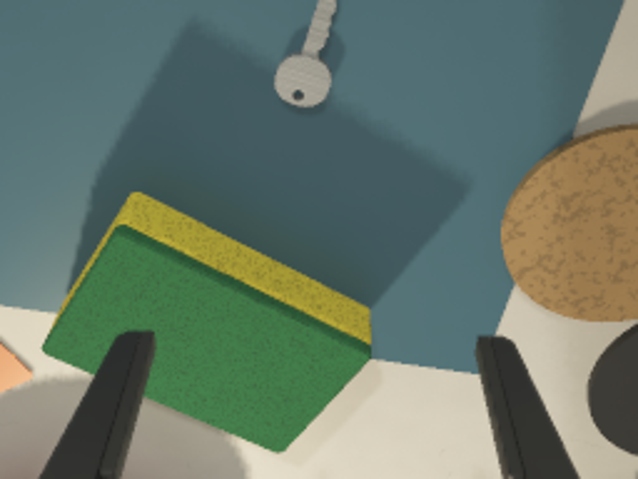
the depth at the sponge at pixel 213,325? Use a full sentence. Judging by eye, the sponge at pixel 213,325 is 0.282 metres from the camera.
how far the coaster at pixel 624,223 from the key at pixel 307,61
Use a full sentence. Going straight from the coaster at pixel 624,223 to the key at pixel 307,61 covers 0.130 metres.
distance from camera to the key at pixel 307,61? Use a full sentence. The key at pixel 307,61 is at a depth of 0.240 metres.
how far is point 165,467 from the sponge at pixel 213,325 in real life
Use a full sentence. Taking depth into account, the sponge at pixel 213,325 and point 165,467 are 0.124 metres apart.
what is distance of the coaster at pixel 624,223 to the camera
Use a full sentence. Measured from the camera, the coaster at pixel 624,223 is 0.274 metres away.
